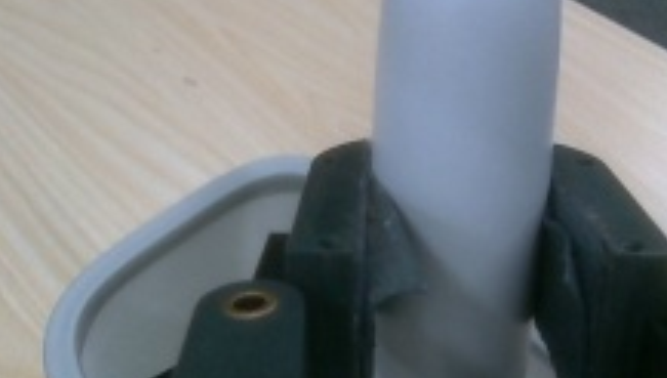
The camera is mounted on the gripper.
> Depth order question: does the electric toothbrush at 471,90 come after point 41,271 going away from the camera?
No
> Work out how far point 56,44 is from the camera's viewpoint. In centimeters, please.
Looks like 36.3 centimeters.
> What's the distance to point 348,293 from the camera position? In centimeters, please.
Depth: 7.3 centimeters.
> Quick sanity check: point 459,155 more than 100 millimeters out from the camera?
No
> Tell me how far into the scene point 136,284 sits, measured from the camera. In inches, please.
That's 5.9 inches.
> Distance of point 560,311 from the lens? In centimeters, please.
Roughly 8.3 centimeters from the viewpoint.
